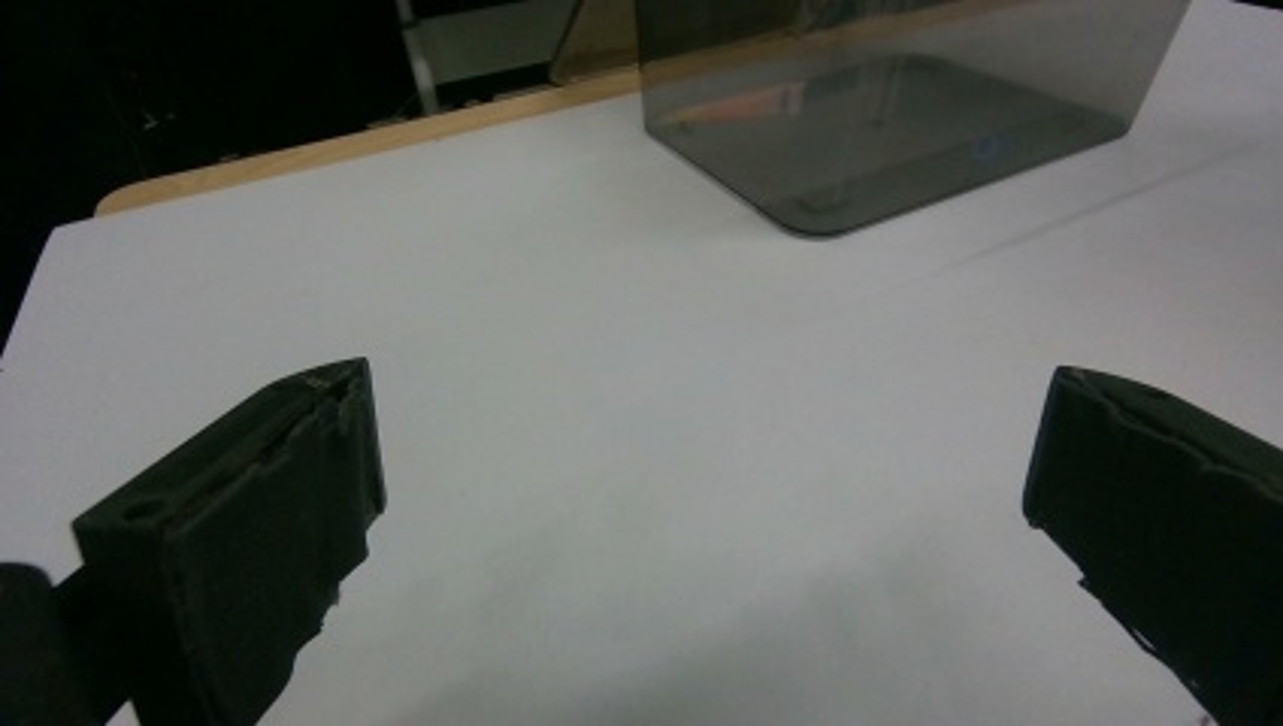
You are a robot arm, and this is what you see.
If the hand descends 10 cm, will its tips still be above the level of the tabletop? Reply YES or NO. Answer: NO
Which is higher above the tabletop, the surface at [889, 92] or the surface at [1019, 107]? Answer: surface at [889, 92]
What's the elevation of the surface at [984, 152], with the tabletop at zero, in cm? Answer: 2
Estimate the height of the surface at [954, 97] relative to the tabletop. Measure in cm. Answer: 5
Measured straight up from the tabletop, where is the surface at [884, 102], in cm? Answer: 6
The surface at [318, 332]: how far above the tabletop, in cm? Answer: 0
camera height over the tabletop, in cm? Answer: 16
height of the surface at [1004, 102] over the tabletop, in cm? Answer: 4
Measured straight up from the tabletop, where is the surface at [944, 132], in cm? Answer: 4
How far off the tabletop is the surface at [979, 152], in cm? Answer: 2
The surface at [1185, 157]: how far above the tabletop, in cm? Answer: 0
